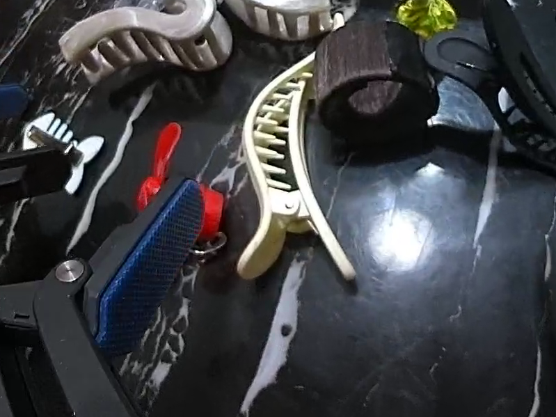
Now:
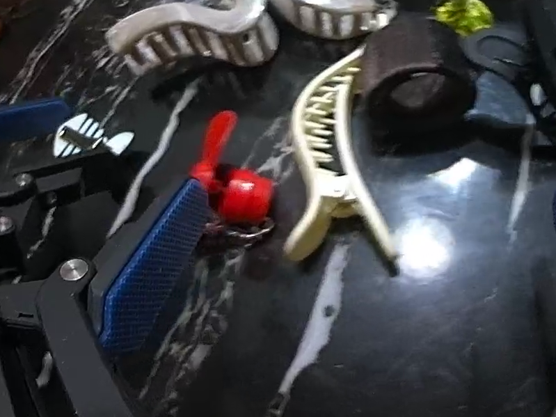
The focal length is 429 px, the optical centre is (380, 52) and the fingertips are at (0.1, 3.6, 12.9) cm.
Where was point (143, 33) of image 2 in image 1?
[94, 40]
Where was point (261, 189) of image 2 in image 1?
[212, 204]
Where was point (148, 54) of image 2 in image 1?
[102, 60]
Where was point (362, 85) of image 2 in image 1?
[315, 91]
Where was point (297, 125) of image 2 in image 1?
[248, 136]
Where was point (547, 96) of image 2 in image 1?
[515, 101]
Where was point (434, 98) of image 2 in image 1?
[393, 104]
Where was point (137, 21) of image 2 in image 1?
[88, 27]
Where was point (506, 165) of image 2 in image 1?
[472, 174]
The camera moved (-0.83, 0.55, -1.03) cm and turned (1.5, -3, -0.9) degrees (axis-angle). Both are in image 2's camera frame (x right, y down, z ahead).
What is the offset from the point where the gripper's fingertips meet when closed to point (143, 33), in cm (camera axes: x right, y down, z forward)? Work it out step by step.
In image 1: (94, 40)
Lens distortion: too large to triangulate
Estimated depth ≈ 17.2 cm
Right of the camera ≈ -10.7 cm
Down from the camera ≈ -0.8 cm
Offset = (right, down, depth) - fingertips = (-10.7, -0.8, 17.2) - (0.1, 3.6, 12.9) = (-10.8, -4.4, 4.3) cm
If I closed now, would that point be between the fingertips? no
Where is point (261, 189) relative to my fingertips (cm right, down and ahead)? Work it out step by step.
In image 1: (212, 204)
Lens distortion: too large to triangulate
Estimated depth ≈ 14.0 cm
Right of the camera ≈ -4.2 cm
Down from the camera ≈ 4.8 cm
Offset = (right, down, depth) - fingertips = (-4.2, 4.8, 14.0) - (0.1, 3.6, 12.9) = (-4.3, 1.2, 1.1) cm
If I closed now, would that point be between the fingertips? maybe
